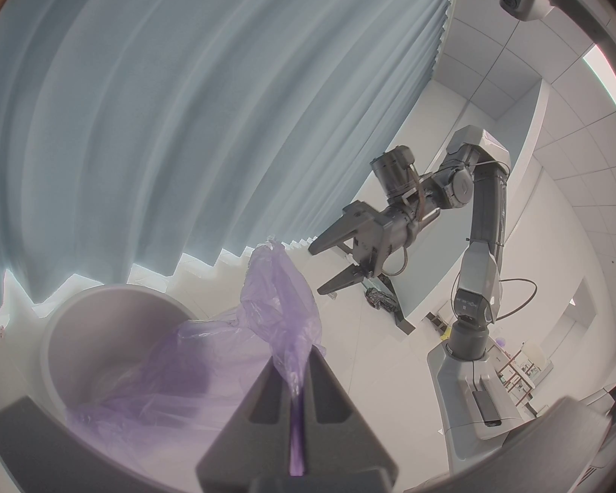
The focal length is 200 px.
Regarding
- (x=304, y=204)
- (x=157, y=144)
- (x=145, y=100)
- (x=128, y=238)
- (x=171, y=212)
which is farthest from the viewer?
(x=304, y=204)

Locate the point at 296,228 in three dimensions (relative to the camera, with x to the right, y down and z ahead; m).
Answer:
(-0.075, -0.116, 1.285)

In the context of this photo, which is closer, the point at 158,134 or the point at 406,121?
the point at 158,134

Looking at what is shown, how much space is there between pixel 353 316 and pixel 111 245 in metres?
1.19

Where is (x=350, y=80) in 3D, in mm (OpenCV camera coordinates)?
(192, -696, 662)

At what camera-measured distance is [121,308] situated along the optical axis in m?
0.20

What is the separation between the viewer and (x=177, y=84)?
222mm

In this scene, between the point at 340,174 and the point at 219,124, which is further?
the point at 340,174

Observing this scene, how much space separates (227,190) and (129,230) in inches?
12.88

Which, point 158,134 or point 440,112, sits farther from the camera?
point 440,112

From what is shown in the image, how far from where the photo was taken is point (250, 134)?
0.52 metres

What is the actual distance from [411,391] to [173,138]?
4.659ft

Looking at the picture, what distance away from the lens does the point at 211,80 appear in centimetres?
31.2

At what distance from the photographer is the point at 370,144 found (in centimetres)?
142.8

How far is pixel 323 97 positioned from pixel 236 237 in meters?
0.67

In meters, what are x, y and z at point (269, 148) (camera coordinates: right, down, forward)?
(-0.117, -0.308, 0.565)

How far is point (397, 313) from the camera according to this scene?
1597 millimetres

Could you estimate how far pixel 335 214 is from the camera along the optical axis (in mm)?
1899

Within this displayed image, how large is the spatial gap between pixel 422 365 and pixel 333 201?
55.63 inches

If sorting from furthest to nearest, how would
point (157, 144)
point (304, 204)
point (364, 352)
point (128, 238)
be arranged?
point (304, 204) > point (364, 352) > point (128, 238) > point (157, 144)

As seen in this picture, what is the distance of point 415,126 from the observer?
208.5cm

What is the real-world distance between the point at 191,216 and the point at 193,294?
0.33m

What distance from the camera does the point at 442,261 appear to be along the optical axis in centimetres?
149.5
